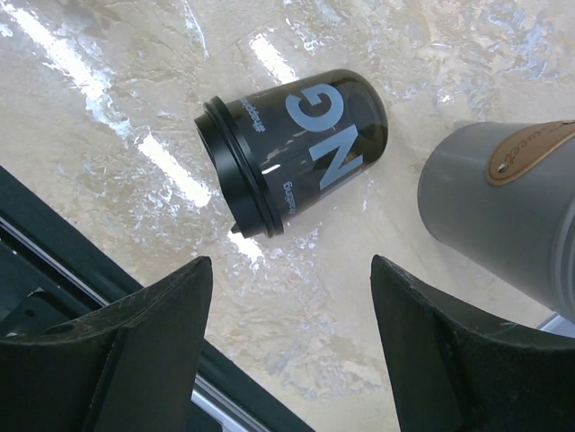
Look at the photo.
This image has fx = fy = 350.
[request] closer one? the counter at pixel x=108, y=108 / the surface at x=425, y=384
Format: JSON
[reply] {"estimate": "surface at x=425, y=384"}
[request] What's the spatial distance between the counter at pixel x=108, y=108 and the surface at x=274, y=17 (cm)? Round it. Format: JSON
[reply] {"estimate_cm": 13}
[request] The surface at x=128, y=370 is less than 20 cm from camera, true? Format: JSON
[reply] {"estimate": true}
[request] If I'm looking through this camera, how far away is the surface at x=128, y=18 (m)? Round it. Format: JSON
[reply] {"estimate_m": 0.23}
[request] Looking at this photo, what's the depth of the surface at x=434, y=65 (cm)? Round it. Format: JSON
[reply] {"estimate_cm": 26}
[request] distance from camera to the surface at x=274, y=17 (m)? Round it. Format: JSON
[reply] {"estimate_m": 0.24}
